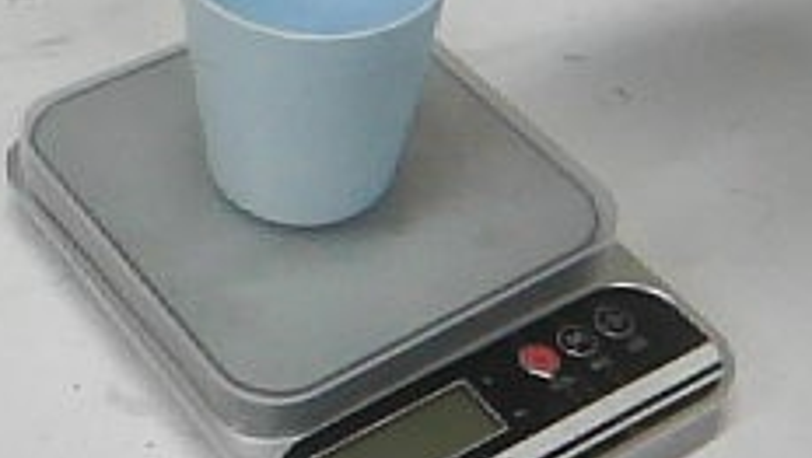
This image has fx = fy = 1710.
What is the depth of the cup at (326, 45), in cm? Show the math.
Physical span ≈ 6.7 cm
Edge pixels: (189, 59), (432, 35)
Apparent span = sqrt((432 - 189)^2 + (59 - 35)^2) = 244 px
Distance = focal length * physical span / apparent span = 1710 * 6.7 / 244 = 47.0 cm
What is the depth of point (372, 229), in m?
0.51
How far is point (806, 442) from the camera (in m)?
0.50
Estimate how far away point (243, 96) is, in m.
0.46
